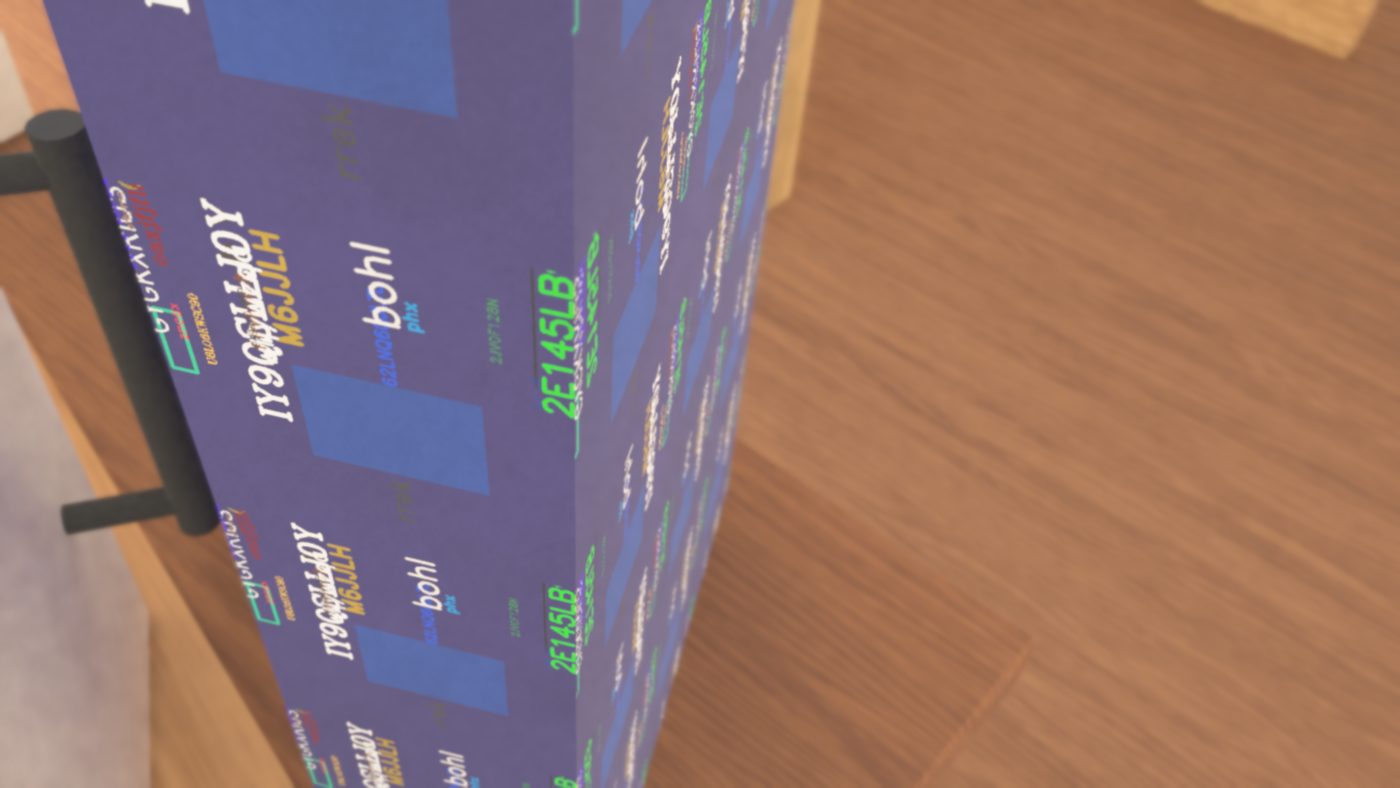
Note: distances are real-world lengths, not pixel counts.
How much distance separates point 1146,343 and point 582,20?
1805 millimetres

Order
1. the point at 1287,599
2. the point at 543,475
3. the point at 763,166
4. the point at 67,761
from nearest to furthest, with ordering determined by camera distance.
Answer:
the point at 543,475 → the point at 67,761 → the point at 763,166 → the point at 1287,599

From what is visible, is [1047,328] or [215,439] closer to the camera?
[215,439]

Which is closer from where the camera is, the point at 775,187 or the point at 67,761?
the point at 67,761

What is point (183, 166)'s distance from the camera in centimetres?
13.2

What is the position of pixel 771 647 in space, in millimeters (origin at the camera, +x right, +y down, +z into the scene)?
(23, 83, 391)

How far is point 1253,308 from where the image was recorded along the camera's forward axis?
1859 mm

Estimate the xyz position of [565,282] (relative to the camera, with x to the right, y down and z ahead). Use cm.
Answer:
(-1.5, -1.2, 13.1)

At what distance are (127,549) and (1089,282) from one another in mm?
1697

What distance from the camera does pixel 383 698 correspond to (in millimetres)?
209

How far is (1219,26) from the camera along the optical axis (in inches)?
98.64

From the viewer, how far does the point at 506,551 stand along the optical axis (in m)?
0.169

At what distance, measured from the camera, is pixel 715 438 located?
13.51 inches

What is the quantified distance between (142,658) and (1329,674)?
139.9 cm

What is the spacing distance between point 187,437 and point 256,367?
0.154m

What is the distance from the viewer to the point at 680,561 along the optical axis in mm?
318

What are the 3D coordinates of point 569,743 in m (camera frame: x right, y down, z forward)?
(-0.022, 0.060, 0.205)

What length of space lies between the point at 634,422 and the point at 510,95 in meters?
0.084

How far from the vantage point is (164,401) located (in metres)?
0.278

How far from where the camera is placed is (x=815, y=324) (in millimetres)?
1759

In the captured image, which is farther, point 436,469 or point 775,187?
point 775,187

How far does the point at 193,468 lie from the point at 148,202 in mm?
177

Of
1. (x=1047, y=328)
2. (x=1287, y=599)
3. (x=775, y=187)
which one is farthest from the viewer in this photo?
(x=775, y=187)
